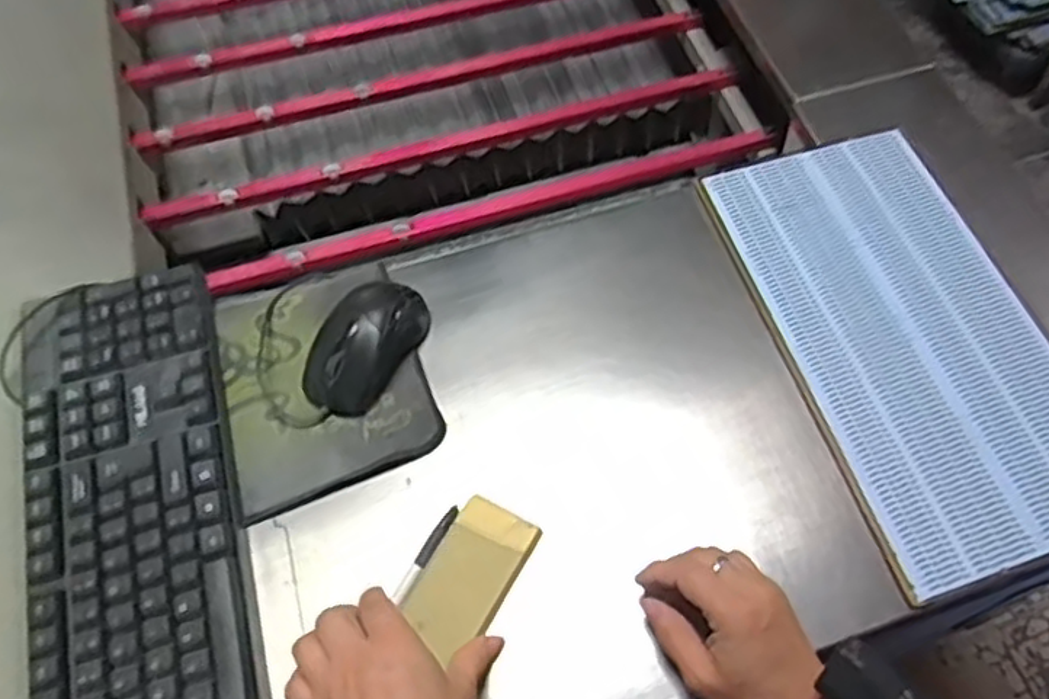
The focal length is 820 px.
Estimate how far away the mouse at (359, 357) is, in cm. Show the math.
Edges: (409, 286), (316, 407)
Actual size ≈ 11.0 cm
Size in the image = √((409 - 316)² + (407 - 286)²) = 153 px
Distance = focal length · actual size / size in the image = 820 · 11.0 / 153 = 59.0 cm
